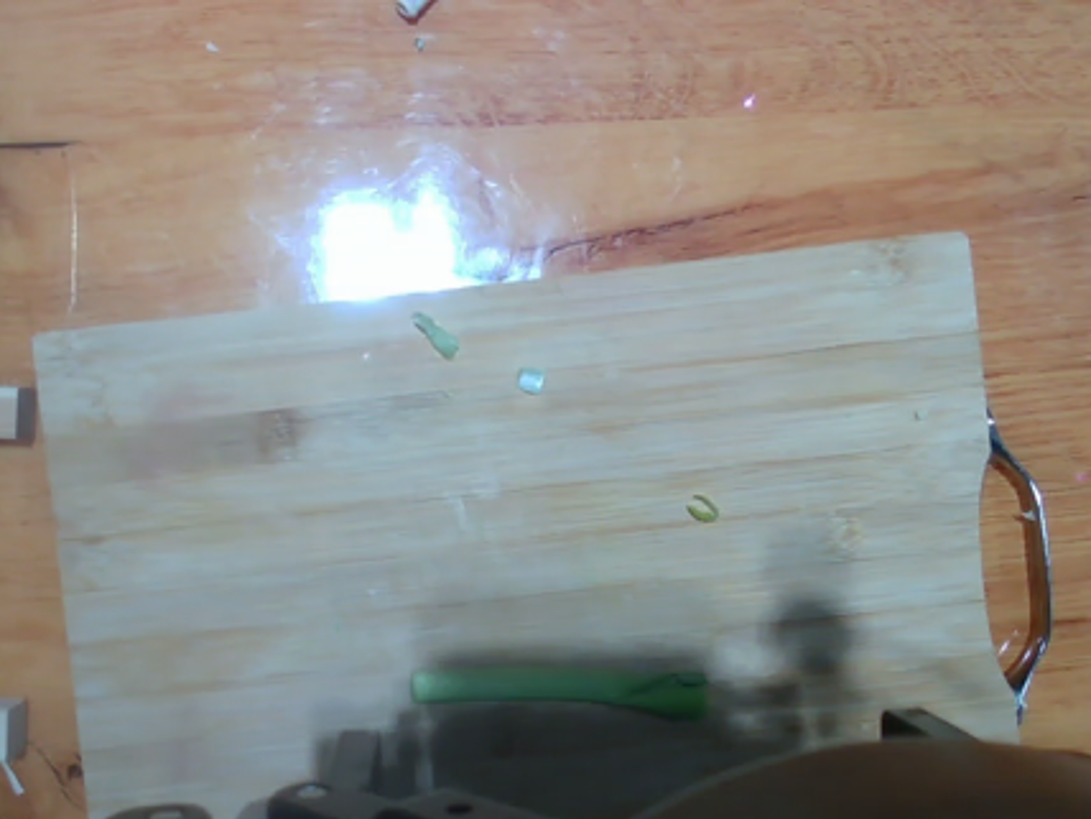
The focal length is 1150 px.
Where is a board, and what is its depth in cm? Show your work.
Pixel: (353, 519)
Endpoints: (68, 605), (978, 503)
Span in the image = √((978 − 68)² + (605 − 503)²) = 916 px
True span ≈ 32.4 cm
Depth = focal length × true span / span in the image = 1150 × 32.4 / 916 = 40.7 cm
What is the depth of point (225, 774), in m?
0.413
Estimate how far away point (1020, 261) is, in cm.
42.3
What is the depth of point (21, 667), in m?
0.429
